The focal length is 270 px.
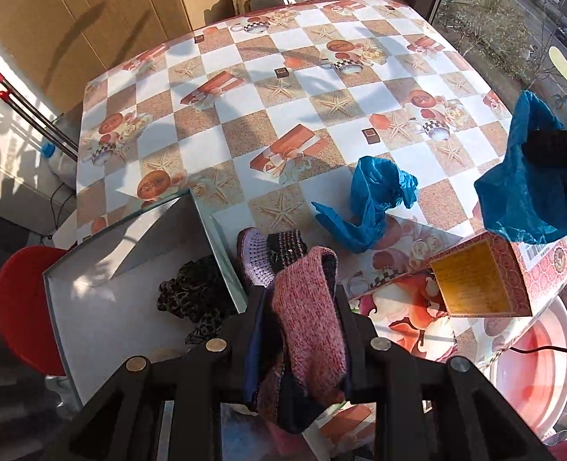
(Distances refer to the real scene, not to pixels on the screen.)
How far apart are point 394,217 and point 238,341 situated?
0.273 meters

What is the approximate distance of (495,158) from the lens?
12.61 inches

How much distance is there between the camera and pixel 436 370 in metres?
0.065

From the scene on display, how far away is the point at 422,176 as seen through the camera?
316mm

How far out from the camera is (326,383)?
0.239 feet

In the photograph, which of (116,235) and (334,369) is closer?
(334,369)

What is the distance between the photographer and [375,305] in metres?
0.216

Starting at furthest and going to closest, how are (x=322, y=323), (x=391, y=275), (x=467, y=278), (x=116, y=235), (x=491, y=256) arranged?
(x=391, y=275)
(x=116, y=235)
(x=467, y=278)
(x=491, y=256)
(x=322, y=323)

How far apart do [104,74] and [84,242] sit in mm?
434

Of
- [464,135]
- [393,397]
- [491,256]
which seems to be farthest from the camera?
[464,135]

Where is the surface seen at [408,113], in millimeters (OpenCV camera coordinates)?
(187, -175, 344)

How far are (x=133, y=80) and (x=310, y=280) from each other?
0.513 meters

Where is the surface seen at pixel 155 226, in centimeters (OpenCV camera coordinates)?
(-12.7, -0.3, 24.6)

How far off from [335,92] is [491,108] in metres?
0.308

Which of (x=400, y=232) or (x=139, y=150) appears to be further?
(x=139, y=150)

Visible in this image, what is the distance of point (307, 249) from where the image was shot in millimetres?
297

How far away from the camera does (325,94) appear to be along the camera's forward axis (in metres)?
0.358

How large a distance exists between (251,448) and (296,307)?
0.219 metres

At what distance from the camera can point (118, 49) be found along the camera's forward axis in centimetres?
51.1

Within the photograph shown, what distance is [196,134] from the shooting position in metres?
0.348

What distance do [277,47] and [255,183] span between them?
0.274 meters

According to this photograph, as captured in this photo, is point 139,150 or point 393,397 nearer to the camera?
point 393,397

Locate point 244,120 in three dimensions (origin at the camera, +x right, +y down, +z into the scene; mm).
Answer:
(-56, -152, 350)
